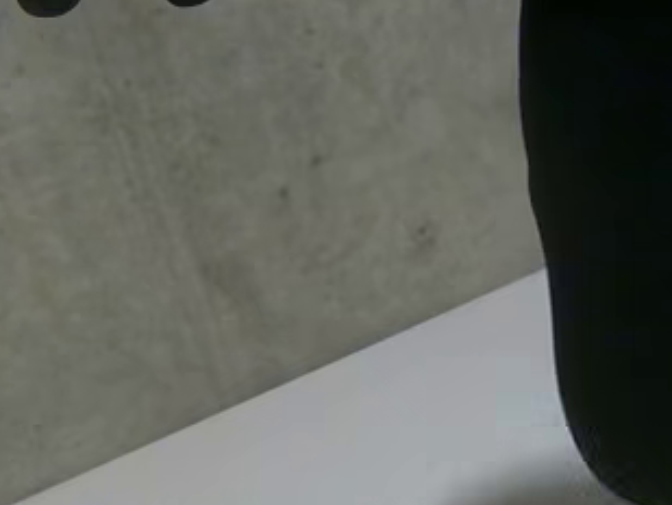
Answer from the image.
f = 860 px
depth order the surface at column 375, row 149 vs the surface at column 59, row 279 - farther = the surface at column 375, row 149
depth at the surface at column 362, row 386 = 27 inches
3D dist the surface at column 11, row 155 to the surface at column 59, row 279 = 4 inches
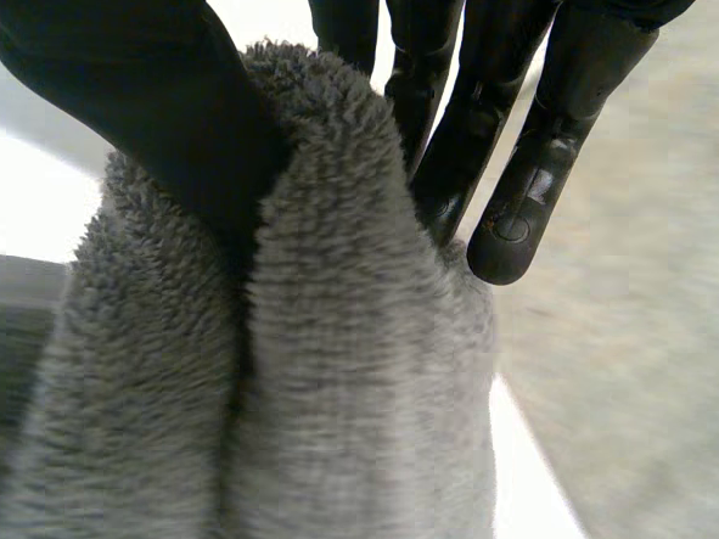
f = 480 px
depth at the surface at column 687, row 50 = 27 inches
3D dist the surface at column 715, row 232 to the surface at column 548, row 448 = 13 inches
